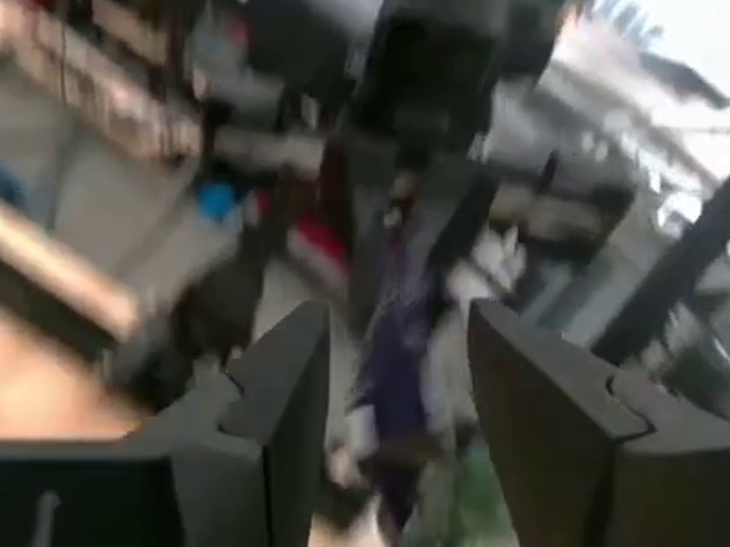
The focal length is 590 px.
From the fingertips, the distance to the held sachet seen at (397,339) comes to 0.050 m.
